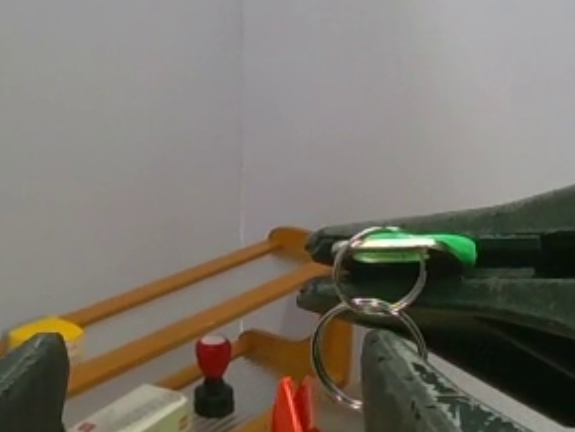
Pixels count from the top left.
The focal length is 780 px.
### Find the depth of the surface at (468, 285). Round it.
About 6 inches.

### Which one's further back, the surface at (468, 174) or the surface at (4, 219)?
The surface at (468, 174).

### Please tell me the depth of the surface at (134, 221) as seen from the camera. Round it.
About 33 inches.

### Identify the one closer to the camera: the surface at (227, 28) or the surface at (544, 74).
The surface at (544, 74).

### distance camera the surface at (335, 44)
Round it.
About 34 inches.

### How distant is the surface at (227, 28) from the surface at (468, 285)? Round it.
About 32 inches.

